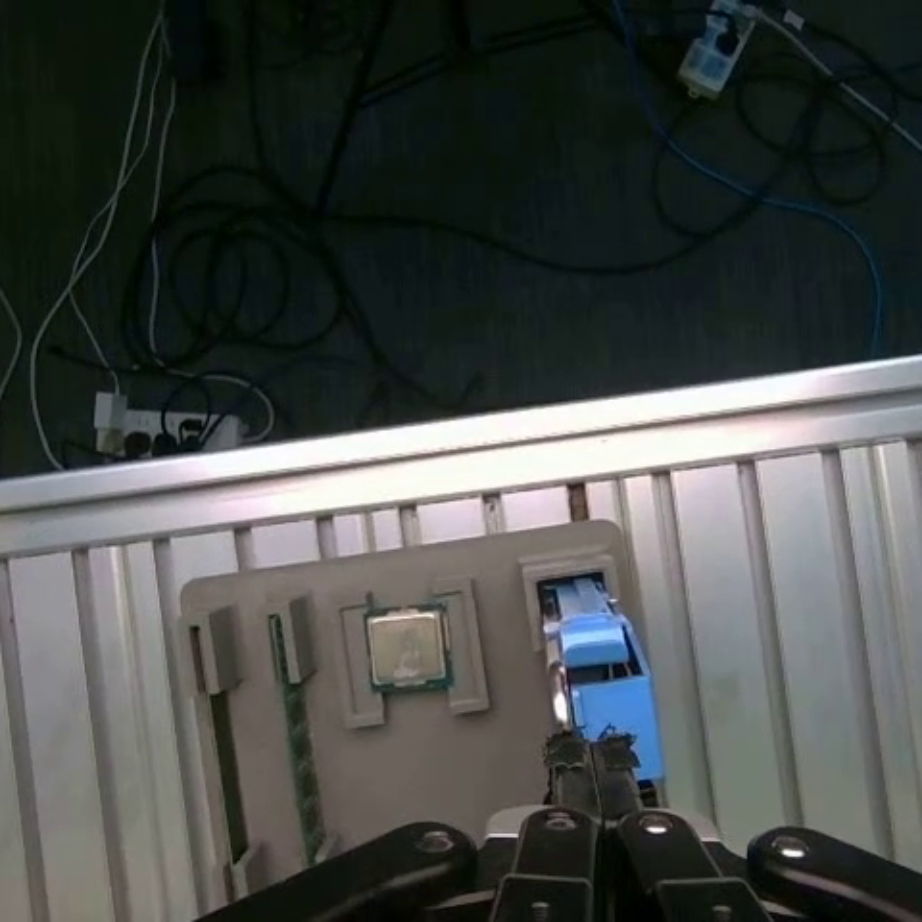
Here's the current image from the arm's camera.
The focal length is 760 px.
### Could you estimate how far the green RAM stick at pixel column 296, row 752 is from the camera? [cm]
32.6 centimeters

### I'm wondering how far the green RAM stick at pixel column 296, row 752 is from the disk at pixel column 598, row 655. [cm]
19.2 centimeters

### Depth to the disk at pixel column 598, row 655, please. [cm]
19.2 centimeters

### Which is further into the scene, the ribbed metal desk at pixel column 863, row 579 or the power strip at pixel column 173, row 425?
the power strip

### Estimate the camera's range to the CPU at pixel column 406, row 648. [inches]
13.1 inches

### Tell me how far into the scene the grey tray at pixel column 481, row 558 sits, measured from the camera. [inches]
13.6 inches

